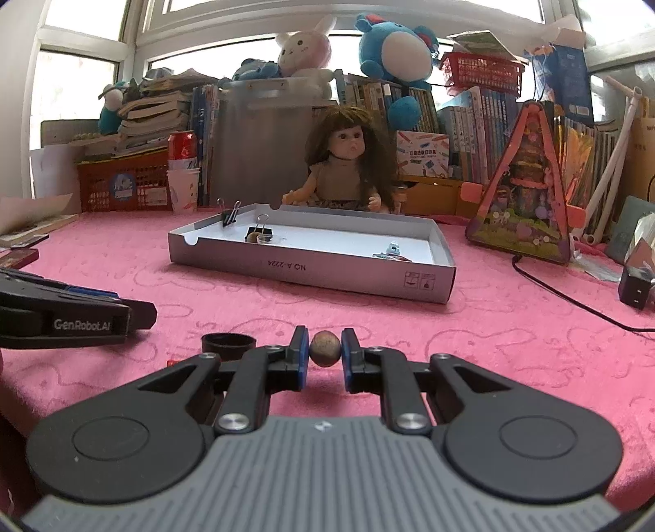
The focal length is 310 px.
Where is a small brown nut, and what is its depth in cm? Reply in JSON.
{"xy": [324, 348], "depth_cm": 13.0}
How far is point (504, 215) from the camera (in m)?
0.42
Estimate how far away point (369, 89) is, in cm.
62.8
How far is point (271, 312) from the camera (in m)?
0.23
